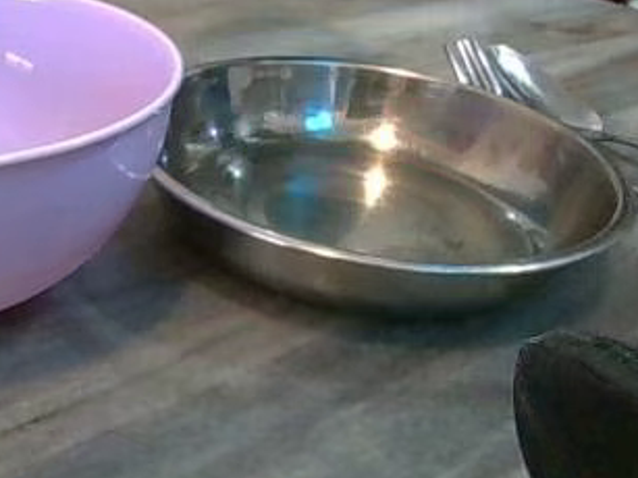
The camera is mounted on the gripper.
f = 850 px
[INFO] the spot at pixel (485, 427)-to-spot at pixel (354, 94) depth gap: 4 inches
[INFO] the spot at pixel (28, 466)-to-spot at pixel (491, 283) depth gap: 2 inches
[INFO] the spot at pixel (179, 364)-to-spot at pixel (312, 167) depth gap: 4 inches
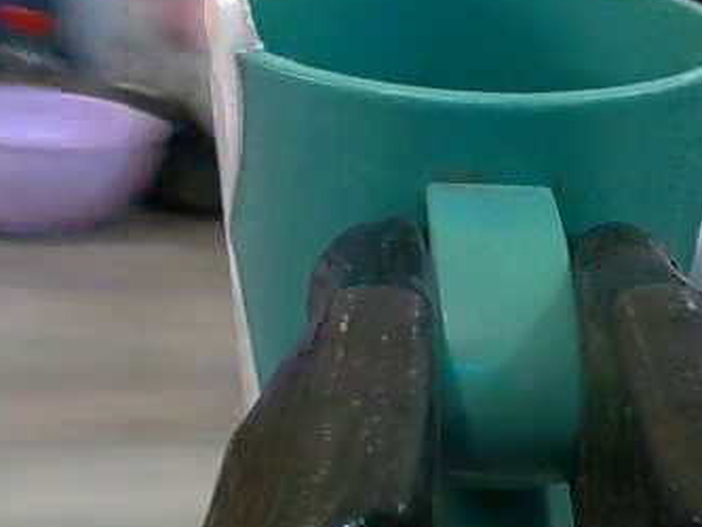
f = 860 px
[INFO] the spot at pixel (279, 256)-to-spot at pixel (62, 492) depth gap: 6 inches
